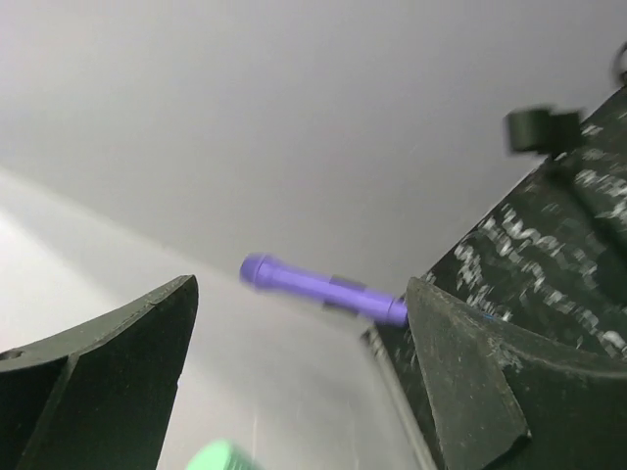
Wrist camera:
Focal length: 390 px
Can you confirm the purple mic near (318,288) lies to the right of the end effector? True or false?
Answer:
true
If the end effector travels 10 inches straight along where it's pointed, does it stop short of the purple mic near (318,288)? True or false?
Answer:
false
